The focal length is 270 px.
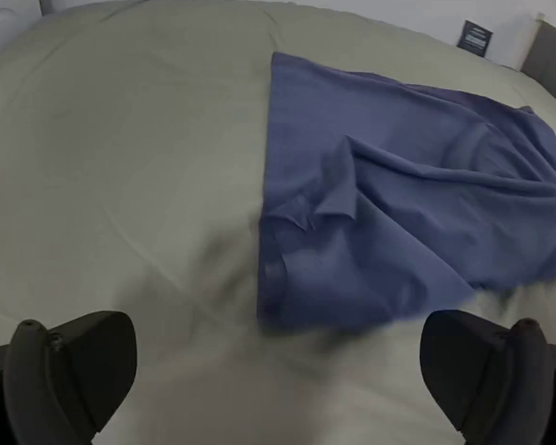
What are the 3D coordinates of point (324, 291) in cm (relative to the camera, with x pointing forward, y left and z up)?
(16.3, -2.8, -4.3)

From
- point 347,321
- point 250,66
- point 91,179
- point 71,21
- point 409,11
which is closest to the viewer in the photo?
point 347,321

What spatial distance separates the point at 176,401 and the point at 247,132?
22.4 centimetres

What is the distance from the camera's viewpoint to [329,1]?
0.745 meters

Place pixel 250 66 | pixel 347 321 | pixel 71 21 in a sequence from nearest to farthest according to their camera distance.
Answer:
pixel 347 321, pixel 250 66, pixel 71 21

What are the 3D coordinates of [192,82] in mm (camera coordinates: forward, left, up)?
(290, 107, 169)

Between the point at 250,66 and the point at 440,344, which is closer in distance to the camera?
the point at 440,344

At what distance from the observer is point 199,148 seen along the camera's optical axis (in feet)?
0.742

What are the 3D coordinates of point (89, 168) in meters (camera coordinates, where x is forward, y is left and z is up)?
(0.199, 0.168, 0.043)

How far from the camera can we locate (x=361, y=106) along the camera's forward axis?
292 mm

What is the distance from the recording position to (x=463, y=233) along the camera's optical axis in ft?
0.668

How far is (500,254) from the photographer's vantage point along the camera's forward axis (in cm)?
19.6

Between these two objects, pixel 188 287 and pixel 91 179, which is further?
pixel 91 179

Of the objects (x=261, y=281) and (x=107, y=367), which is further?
(x=261, y=281)

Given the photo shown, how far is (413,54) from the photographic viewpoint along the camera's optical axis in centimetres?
49.9

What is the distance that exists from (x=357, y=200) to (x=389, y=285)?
0.234ft

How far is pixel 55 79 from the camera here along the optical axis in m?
0.277

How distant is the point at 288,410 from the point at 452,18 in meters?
1.319

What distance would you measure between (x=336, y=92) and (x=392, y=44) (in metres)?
0.398

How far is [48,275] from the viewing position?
0.477 ft

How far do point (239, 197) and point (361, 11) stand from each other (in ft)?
3.309

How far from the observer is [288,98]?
0.283 m

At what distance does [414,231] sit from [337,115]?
15.1 centimetres
